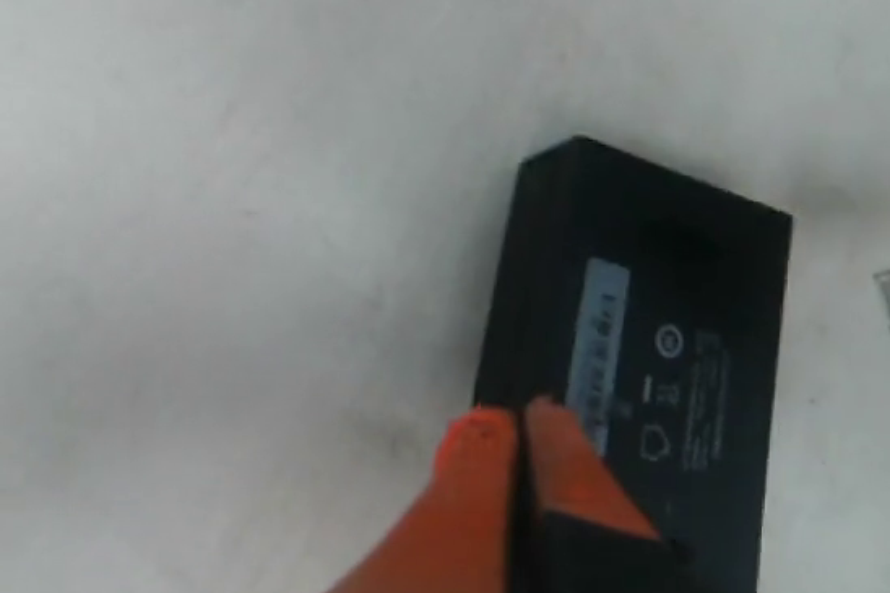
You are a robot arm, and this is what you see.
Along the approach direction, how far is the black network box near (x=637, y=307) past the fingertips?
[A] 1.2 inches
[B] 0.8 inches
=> [B]
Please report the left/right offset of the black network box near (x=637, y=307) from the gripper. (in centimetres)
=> right: 1.8 centimetres
